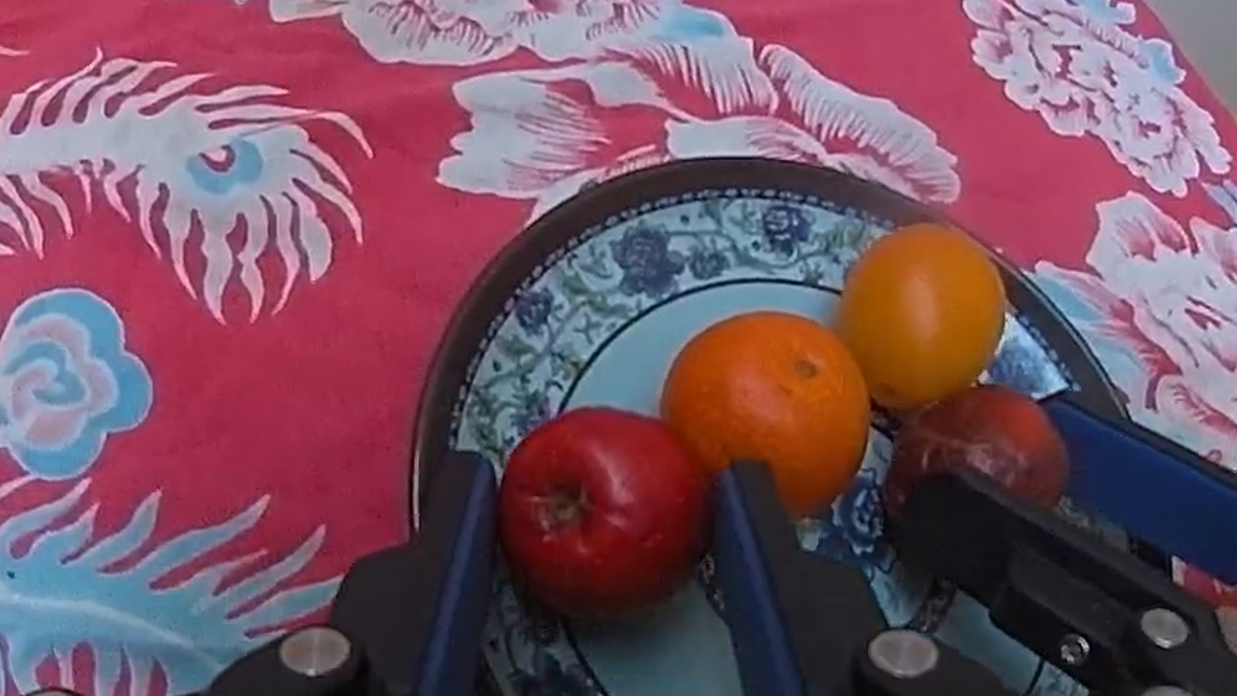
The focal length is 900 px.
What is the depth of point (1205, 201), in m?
0.263
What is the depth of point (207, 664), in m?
0.114
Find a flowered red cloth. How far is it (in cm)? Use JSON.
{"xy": [11, 316], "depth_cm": 13.7}
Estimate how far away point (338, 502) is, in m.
0.136
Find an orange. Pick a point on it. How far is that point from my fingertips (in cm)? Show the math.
Where the fingertips would meet: pixel (593, 485), depth ≈ 13.1 cm
Orange: pixel (769, 389), depth ≈ 13.2 cm
Ahead = object depth - fingertip depth = 13.2 - 13.1 = 0.1 cm
Right of the fingertips ≈ 2.6 cm
Down from the fingertips ≈ -1.4 cm
Total distance = sqrt(ahead^2 + right^2 + down^2) = sqrt(0.1^2 + 2.6^2 + (-1.4)^2) = 3.0 cm
